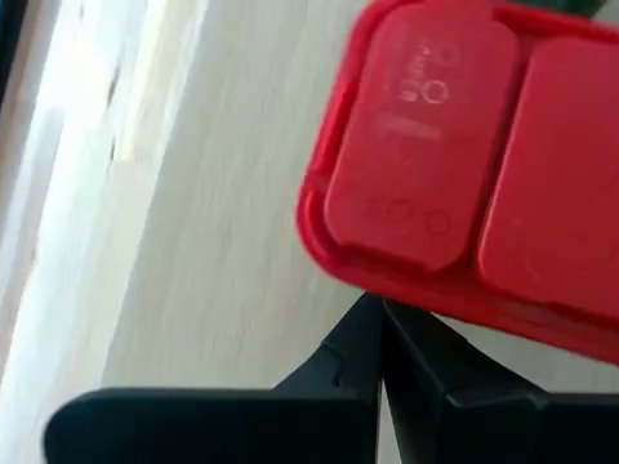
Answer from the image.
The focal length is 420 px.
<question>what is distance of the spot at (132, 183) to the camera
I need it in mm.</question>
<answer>316</answer>
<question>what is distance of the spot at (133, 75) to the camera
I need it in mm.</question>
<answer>327</answer>
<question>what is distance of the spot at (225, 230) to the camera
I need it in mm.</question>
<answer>146</answer>
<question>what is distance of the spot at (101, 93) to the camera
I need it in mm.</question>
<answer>329</answer>
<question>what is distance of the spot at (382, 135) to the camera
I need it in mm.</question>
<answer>64</answer>
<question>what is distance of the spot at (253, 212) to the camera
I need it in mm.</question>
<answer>145</answer>
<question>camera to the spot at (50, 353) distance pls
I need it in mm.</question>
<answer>311</answer>
